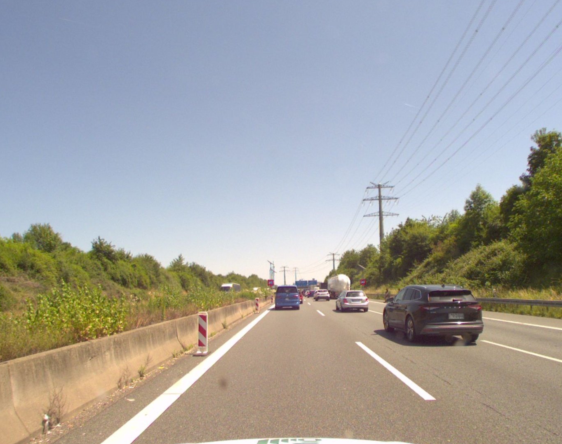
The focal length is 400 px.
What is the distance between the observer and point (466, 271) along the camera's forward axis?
37474mm

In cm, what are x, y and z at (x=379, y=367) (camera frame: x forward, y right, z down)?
(726, 187, 273)

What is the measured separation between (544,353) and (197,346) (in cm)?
788

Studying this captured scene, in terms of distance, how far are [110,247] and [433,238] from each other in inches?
2005

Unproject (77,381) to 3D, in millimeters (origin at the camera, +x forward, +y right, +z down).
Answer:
(5070, -2714, 2095)

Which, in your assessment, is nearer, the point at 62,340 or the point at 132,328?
the point at 62,340

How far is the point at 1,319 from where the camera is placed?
4951 mm

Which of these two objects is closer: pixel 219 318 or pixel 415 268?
pixel 219 318

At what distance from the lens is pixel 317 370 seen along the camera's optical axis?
703 centimetres

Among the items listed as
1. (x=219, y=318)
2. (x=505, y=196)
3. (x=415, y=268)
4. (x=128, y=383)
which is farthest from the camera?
(x=415, y=268)

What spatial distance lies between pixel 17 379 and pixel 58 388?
710 millimetres

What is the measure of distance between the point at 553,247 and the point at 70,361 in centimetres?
2848

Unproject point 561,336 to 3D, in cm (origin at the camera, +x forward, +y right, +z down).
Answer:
(1122, 817, 330)

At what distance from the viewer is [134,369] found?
673 cm

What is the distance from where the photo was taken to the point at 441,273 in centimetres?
4875

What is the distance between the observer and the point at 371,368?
7.18m

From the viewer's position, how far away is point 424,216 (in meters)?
80.3

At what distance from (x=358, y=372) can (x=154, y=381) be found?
357 cm

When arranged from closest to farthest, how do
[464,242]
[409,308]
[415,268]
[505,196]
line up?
[409,308] < [505,196] < [464,242] < [415,268]

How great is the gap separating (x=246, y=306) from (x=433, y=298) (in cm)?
1619

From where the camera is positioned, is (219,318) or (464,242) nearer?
(219,318)

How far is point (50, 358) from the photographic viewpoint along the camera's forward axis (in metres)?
4.69

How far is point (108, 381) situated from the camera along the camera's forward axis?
574cm
